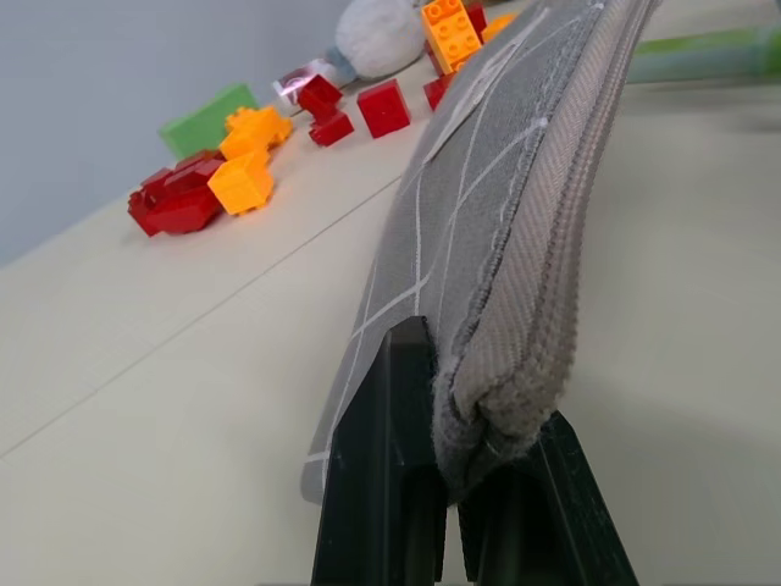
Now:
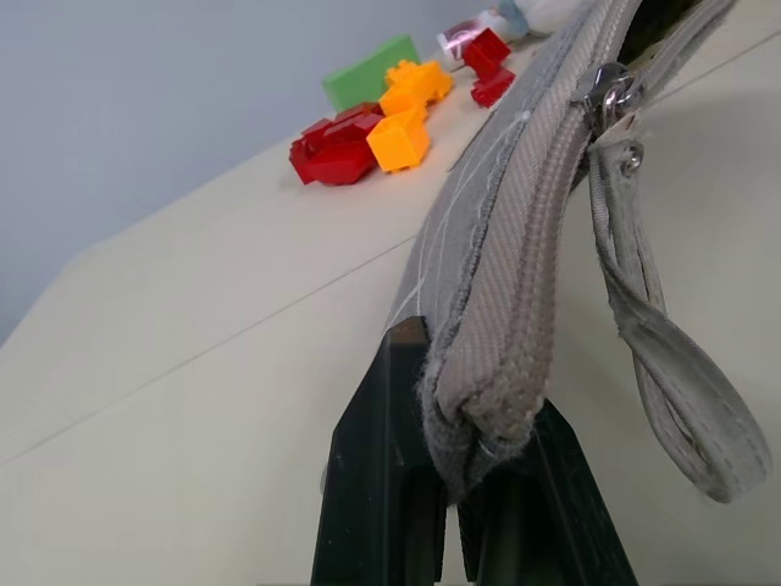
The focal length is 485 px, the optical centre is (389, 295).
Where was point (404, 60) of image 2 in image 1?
[242, 107]
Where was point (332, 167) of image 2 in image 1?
[176, 216]
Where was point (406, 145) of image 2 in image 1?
[251, 187]
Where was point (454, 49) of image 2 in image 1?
[290, 95]
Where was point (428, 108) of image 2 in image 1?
[271, 150]
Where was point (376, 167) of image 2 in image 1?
[222, 212]
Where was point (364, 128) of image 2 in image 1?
[205, 174]
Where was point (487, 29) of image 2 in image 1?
[318, 76]
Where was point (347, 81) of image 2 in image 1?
[184, 129]
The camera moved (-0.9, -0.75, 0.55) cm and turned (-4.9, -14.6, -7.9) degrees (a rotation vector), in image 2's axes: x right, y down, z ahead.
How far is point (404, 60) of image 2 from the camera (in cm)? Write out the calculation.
In image 1: (242, 107)
Lens distortion: small
With the camera's turn undone = (242, 107) rotated by (4.9, 14.6, 7.9) degrees = (396, 55)
Parallax in x = 396 − 404 = -8 px, too small to triangulate
Estimated depth ≈ 48.9 cm
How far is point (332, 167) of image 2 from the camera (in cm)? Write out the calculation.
In image 1: (176, 216)
Lens distortion: small
With the camera's turn undone = (176, 216) rotated by (4.9, 14.6, 7.9) degrees = (323, 161)
Parallax in x = 323 − 332 = -9 px, too small to triangulate
Estimated depth ≈ 38.2 cm
